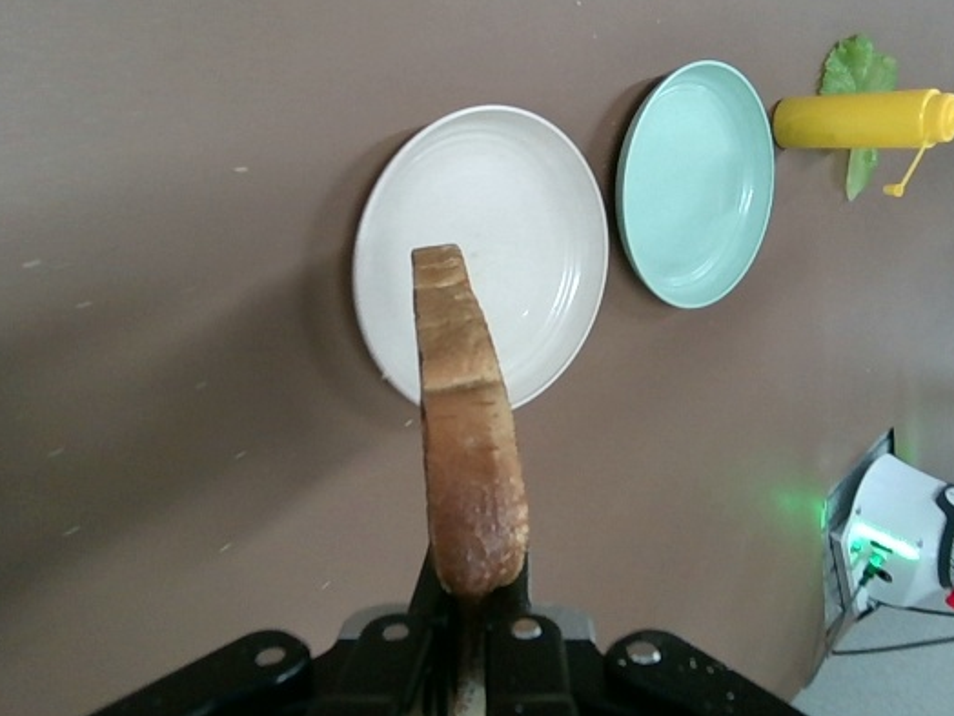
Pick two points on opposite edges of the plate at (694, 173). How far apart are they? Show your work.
Physical size: about 19.9 cm
Edge pixels: (695, 64), (695, 306)
Size in pixels = 306 - 64 = 242 px
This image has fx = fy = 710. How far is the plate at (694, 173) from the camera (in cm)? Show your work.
Depth = focal length * physical size / size in pixels = 710 * 19.9 / 242 = 58.4 cm
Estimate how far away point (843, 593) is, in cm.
97.0
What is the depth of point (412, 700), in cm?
10.3
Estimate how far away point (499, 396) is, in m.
0.140
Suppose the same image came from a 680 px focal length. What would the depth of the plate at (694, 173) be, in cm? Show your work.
Depth = focal length * physical size / size in pixels = 680 * 19.9 / 242 = 55.9 cm
